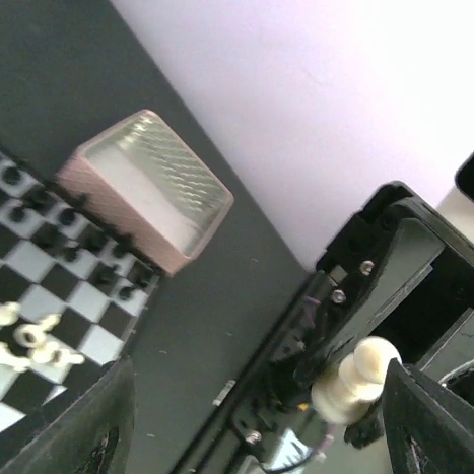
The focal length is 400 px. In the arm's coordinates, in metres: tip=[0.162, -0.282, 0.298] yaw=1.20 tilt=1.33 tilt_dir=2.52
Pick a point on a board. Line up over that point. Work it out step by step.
Board: pixel (14, 241)
Spot straight below the gripper: left of the image
Gap right in the image ≈ -0.045 m (as if seen from straight overhead; perspective puts the point's pixel right of the landing spot)
Gap up in the image ≈ 0.204 m
Image right, in the arm's axes = (cos(yaw), sin(yaw)) = (cos(1.20), sin(1.20)) = (0.362, 0.932)
Image up, in the arm's axes = (-sin(yaw), cos(yaw)) = (-0.932, 0.362)
Move = gap right × image right + gap up × image up = -0.045 × (0.362, 0.932) + 0.204 × (-0.932, 0.362) = (-0.206, 0.032) m
Target = tip + move = (0.162, -0.282) + (-0.206, 0.032) = (-0.044, -0.250) m
Distance to move = √((-0.206)² + 0.032²) = 0.208 m
Lined up already (within 0.02 m)? 0.208 ≥ 0.02, so no
